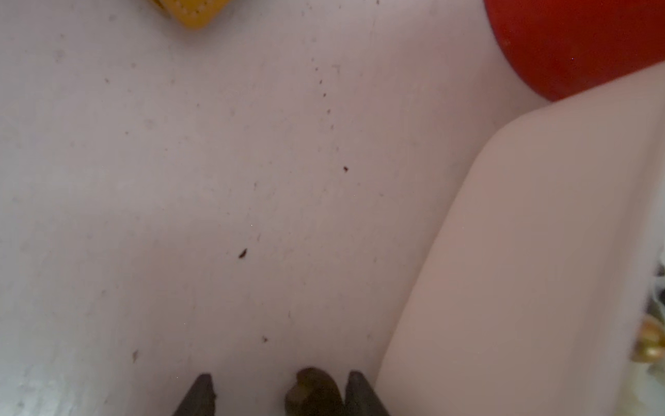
* **point 0,147 z distance from camera (cm):** 7.2
* **point 315,259 → point 306,379 length (cm):** 3.2
* **line length point 456,142 to point 0,147 (cm):** 13.6
* **Distance (point 334,79, point 161,244) (cm):** 7.0
* **depth at point 456,142 (cm):** 13.1
